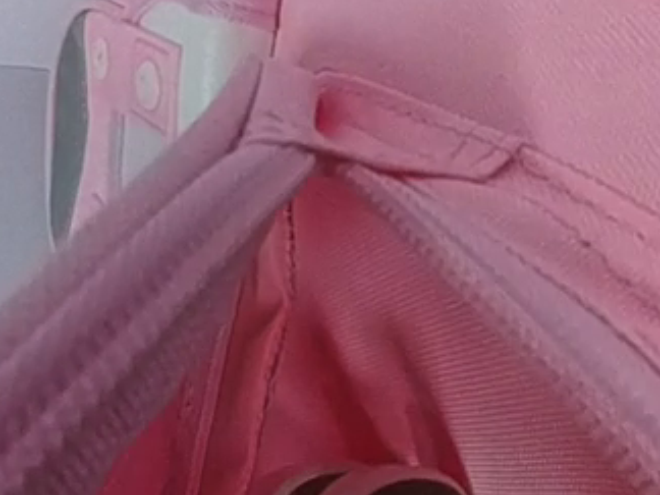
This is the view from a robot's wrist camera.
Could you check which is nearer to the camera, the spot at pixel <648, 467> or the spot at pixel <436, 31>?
The spot at pixel <648, 467>.

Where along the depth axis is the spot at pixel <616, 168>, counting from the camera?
Approx. 0.089 m.

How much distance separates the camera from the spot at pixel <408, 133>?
Approx. 0.111 m.

